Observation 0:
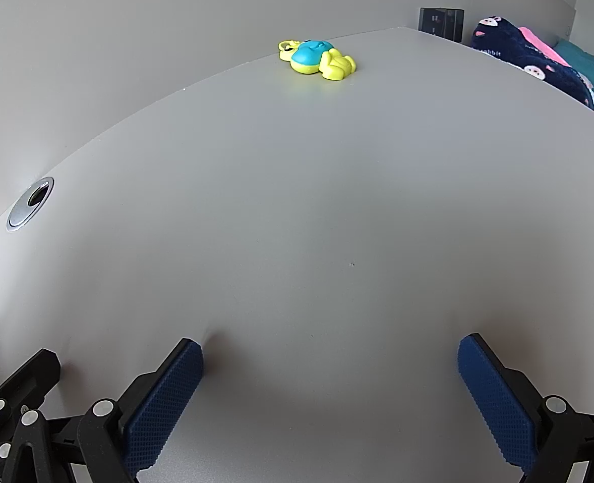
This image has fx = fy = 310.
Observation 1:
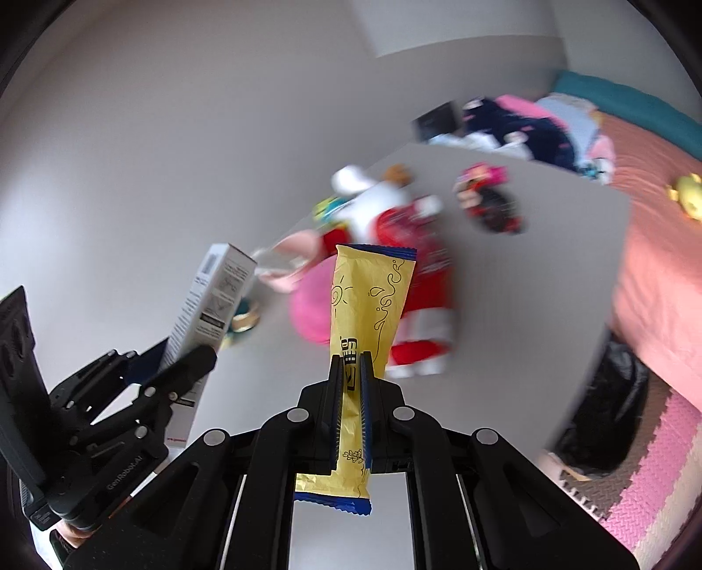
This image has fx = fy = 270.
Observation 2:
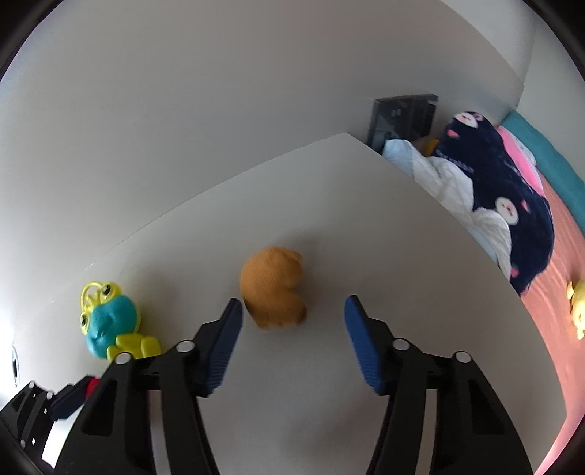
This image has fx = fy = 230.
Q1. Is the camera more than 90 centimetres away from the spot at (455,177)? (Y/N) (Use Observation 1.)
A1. N

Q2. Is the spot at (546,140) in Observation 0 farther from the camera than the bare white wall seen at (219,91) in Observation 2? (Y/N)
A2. Y

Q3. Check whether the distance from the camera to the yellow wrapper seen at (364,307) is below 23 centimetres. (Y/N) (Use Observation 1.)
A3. Y

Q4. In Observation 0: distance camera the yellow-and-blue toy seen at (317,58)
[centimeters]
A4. about 25.1 centimetres

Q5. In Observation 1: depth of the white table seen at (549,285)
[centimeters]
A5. about 23.2 centimetres

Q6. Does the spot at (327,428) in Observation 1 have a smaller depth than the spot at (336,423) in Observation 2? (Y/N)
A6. Y

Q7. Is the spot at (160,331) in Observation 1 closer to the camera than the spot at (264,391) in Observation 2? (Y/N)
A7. N

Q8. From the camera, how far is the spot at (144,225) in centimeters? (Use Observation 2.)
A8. about 17.5 centimetres

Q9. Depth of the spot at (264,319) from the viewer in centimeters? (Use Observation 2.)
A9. about 11.5 centimetres

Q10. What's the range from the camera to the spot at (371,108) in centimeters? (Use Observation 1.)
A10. about 46.8 centimetres

